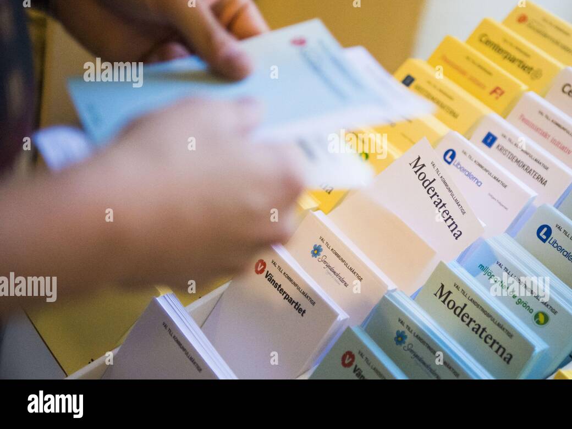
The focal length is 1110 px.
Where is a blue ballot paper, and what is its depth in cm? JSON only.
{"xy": [276, 82], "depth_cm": 55.0}
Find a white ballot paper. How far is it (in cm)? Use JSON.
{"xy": [273, 319], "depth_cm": 58.2}
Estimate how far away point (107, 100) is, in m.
0.527
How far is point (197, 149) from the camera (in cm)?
46.2
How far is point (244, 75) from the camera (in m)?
0.551
